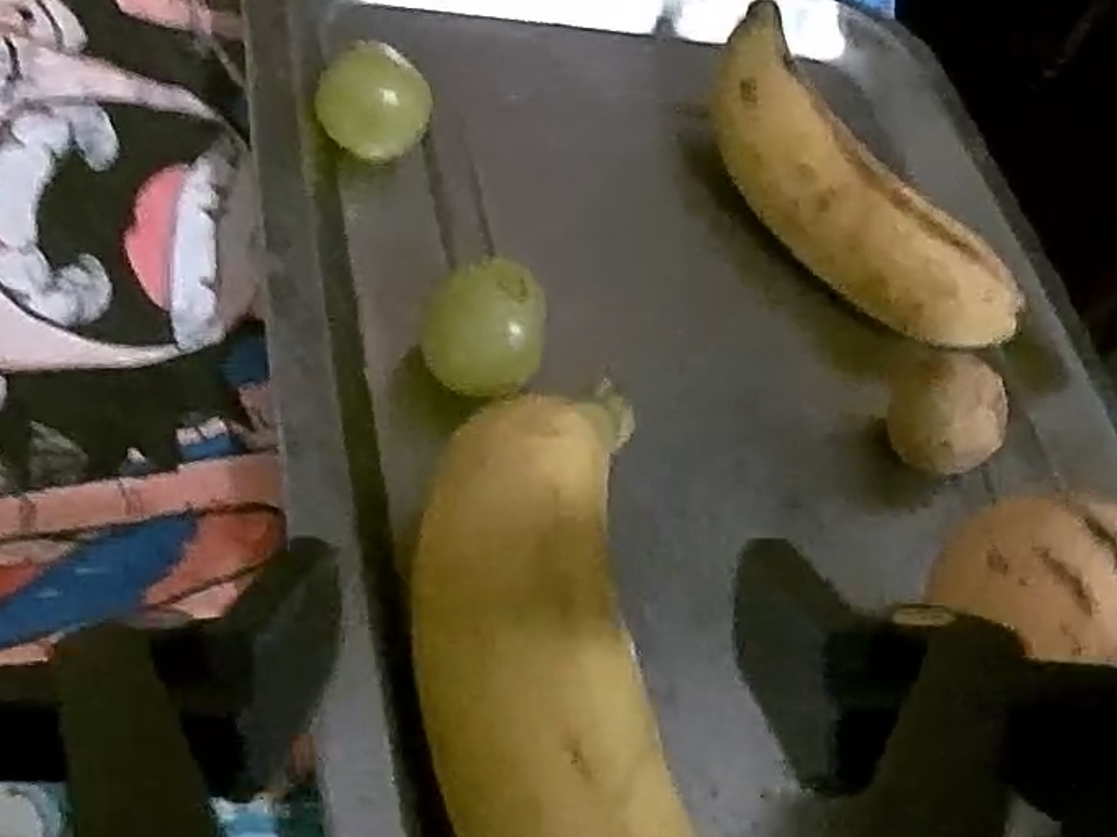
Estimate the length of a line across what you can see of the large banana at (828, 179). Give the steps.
Physical size ~ 9.7 cm
Edges: (721, 60), (977, 346)
Apparent size = sqrt((977 - 721)**2 + (346 - 60)**2) = 384 px
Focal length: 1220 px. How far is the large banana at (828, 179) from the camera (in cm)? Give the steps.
Distance = focal length * physical size / apparent size = 1220 * 9.7 / 384 = 30.8 cm
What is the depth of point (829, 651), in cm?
10.4
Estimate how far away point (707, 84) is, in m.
0.339
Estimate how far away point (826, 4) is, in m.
0.361
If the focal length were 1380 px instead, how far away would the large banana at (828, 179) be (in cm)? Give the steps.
Distance = focal length * physical size / apparent size = 1380 * 9.7 / 384 = 34.9 cm
